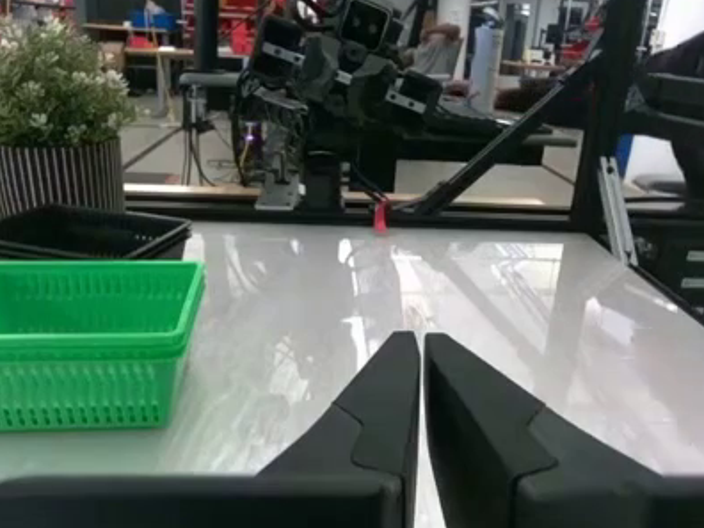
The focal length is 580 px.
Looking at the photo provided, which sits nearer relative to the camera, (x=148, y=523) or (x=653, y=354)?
(x=148, y=523)

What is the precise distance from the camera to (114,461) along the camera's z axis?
1.025 feet

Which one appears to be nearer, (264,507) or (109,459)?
(264,507)

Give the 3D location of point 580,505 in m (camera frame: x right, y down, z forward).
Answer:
(0.018, 0.019, 0.045)

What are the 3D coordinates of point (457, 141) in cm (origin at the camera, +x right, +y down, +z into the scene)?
(13.5, -15.7, 72.9)

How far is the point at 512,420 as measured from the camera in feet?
0.23

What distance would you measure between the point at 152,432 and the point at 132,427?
0.046 feet

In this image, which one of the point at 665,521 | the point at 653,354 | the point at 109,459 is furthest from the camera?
the point at 653,354

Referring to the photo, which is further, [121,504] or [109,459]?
[109,459]

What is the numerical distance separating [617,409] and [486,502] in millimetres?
319

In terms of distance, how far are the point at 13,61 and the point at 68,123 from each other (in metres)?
0.07

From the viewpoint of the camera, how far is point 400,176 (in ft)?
2.46

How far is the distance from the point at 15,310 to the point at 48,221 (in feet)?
0.55

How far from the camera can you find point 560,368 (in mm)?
381

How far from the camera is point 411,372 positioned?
0.09m

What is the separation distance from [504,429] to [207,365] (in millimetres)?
341

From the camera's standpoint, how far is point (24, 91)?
543 mm

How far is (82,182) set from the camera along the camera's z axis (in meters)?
0.59

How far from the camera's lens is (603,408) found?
34.6 centimetres

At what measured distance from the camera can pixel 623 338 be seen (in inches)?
16.42

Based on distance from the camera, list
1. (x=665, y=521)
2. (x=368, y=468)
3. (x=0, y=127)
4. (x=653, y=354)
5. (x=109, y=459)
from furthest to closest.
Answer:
(x=0, y=127) → (x=653, y=354) → (x=109, y=459) → (x=368, y=468) → (x=665, y=521)

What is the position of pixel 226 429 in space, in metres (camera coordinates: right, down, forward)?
(-0.070, 0.093, 0.326)

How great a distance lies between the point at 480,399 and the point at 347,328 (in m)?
0.35
